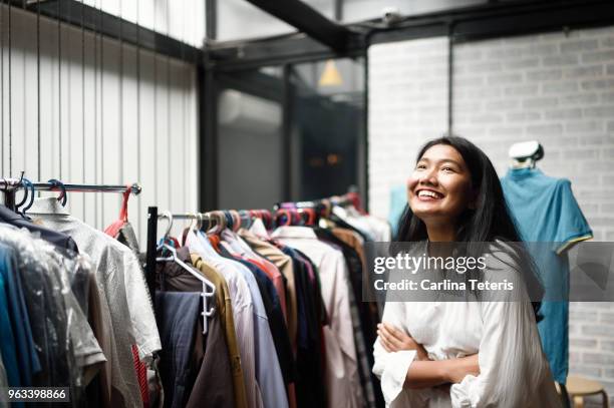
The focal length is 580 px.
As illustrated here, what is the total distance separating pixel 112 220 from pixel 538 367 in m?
2.61

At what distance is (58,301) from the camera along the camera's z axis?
124 cm

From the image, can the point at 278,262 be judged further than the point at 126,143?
No

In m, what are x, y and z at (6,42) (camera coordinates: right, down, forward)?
(-1.29, -0.69, 2.48)

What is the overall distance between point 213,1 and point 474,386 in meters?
3.79

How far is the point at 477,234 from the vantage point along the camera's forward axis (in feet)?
5.20

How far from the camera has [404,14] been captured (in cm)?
392

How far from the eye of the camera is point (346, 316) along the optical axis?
7.65ft

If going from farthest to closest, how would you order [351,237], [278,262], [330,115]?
[330,115], [351,237], [278,262]

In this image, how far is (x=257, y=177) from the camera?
4543mm

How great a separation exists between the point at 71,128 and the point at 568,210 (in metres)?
2.31

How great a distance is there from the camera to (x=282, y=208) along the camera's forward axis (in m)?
2.79

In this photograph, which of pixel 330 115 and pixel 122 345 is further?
pixel 330 115

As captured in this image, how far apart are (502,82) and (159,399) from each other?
288cm

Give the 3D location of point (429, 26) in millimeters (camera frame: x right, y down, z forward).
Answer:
(816, -1179, 3846)

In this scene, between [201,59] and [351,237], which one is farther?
[201,59]

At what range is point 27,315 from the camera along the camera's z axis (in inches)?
48.3

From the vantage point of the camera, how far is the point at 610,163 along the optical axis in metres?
3.36

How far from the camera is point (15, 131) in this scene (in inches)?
101

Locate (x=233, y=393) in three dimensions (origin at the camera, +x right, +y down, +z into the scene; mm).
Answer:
(-229, 590, 1802)

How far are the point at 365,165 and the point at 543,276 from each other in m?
1.78

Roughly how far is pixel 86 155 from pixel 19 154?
36 cm

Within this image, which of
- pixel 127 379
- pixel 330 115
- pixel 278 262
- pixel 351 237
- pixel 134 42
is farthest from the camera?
pixel 330 115
